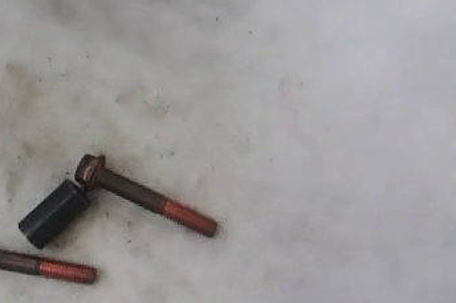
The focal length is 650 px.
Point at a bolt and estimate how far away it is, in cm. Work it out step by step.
Pixel: (92, 172)
Edges: (77, 166), (210, 217)
Apparent size = sqrt((210 - 77)**2 + (217 - 166)**2) = 142 px
Actual size ~ 6.9 cm
Depth = focal length * actual size / apparent size = 650 * 6.9 / 142 = 31.6 cm
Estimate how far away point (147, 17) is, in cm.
33.6
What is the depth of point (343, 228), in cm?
31.0
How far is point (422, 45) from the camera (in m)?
0.316
